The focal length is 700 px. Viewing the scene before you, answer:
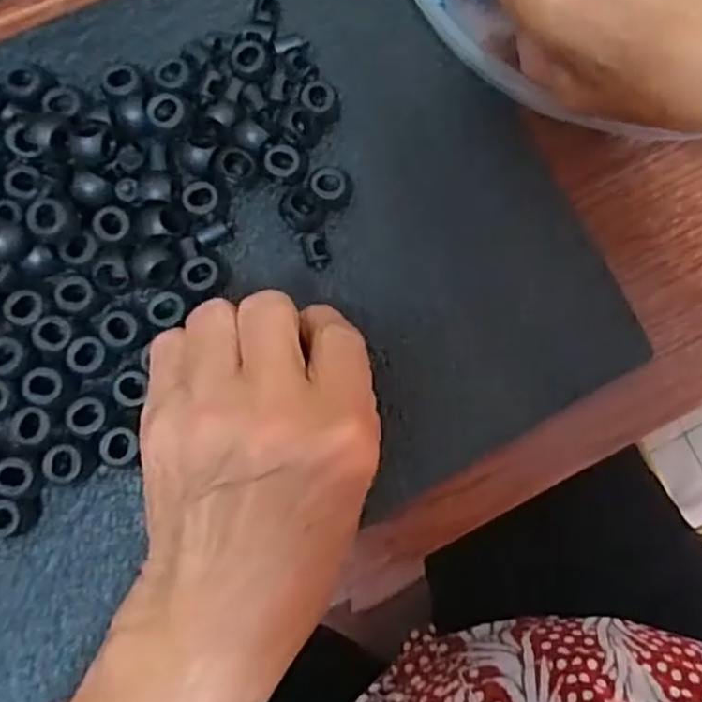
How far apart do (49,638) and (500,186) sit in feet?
0.81

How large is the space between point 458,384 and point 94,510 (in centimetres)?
14.9

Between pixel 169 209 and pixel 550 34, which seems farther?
pixel 169 209

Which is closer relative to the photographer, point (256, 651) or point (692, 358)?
point (256, 651)

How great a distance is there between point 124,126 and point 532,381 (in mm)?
197

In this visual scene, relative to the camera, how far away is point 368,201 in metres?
0.30

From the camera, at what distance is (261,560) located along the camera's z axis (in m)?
0.23

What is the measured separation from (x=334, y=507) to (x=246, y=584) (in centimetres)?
3.3

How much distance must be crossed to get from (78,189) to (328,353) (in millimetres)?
130

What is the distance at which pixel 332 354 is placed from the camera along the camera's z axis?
9.57 inches

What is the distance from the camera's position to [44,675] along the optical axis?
300mm

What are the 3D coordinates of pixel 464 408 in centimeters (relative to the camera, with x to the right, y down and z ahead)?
(4.9, 2.3, 29.1)

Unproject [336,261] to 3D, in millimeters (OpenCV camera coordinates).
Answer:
(-3, -38, 301)

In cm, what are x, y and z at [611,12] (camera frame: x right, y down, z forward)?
(8.6, -11.2, 21.3)

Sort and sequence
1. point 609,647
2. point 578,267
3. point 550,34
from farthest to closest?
point 609,647
point 578,267
point 550,34

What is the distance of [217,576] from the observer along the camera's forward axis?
224 millimetres

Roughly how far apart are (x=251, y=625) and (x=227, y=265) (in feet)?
0.47

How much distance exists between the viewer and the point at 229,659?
22.6 centimetres

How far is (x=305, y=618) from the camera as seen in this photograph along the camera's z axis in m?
0.23

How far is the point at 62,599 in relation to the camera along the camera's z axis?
0.30 metres

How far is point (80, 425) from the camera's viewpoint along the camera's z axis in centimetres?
29.7

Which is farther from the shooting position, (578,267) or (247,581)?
(578,267)

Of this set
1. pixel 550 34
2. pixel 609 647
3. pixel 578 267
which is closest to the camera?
pixel 550 34
